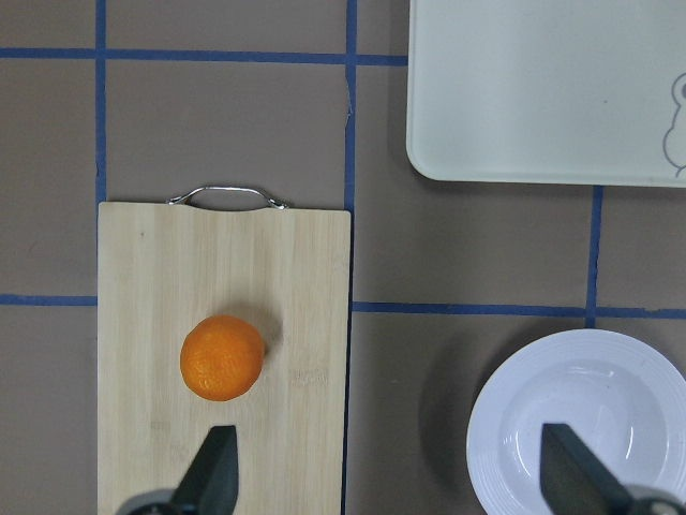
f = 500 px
If the plate near (598,381) were pushed directly toward the centre of the photo, which way would it move in the image, right or left?
=> Left
Pulling the orange near (222,351) to centre it in the picture: is the trailing edge its right or left side?
=> Left
